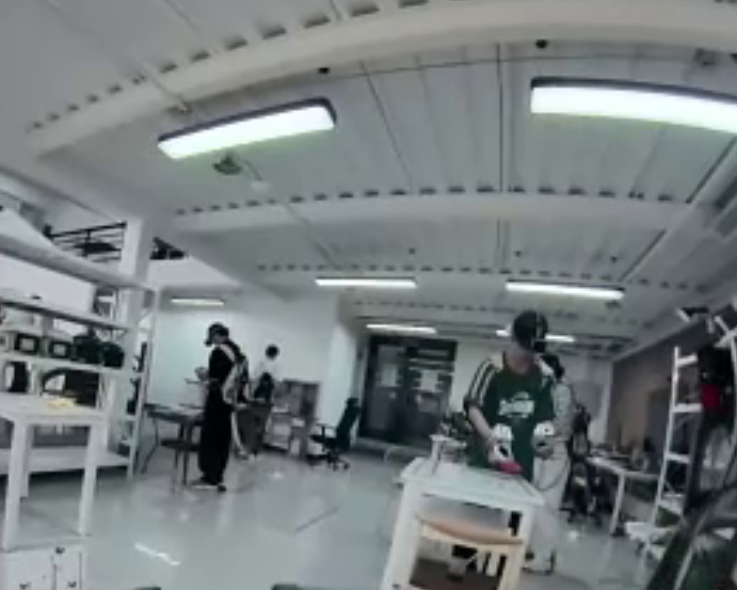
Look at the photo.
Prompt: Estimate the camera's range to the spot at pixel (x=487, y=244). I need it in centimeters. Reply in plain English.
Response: From the lens, the spot at pixel (x=487, y=244) is about 490.4 cm away.

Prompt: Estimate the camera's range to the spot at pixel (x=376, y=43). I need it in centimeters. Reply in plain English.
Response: From the lens, the spot at pixel (x=376, y=43) is about 210.5 cm away.

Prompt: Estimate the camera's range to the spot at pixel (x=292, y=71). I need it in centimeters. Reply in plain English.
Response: From the lens, the spot at pixel (x=292, y=71) is about 228.2 cm away.

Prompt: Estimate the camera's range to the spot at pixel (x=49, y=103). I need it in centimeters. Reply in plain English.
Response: From the lens, the spot at pixel (x=49, y=103) is about 253.7 cm away.

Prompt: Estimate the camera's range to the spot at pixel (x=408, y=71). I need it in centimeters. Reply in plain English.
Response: From the lens, the spot at pixel (x=408, y=71) is about 254.3 cm away.

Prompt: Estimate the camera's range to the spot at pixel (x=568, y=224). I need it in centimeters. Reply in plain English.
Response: From the lens, the spot at pixel (x=568, y=224) is about 423.1 cm away.

